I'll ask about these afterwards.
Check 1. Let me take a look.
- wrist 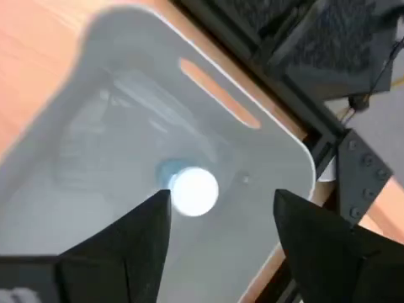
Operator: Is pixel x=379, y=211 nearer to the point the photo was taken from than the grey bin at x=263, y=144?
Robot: nope
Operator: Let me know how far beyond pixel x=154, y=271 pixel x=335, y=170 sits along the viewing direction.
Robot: approx. 145 millimeters
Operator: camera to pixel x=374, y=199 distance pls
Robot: approx. 230 millimeters
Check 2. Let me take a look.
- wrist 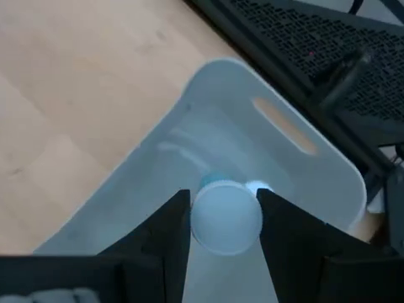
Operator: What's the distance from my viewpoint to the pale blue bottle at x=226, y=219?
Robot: approx. 96 millimeters
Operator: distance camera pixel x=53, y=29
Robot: approx. 230 millimeters
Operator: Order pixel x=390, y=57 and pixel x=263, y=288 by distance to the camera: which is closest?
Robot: pixel x=263, y=288
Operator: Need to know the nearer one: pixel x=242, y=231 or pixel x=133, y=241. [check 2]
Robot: pixel x=133, y=241
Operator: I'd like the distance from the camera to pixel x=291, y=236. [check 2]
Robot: approx. 73 millimeters
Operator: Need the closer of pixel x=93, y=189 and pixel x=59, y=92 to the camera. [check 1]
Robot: pixel x=59, y=92
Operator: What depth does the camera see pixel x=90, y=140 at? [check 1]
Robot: approx. 188 millimeters
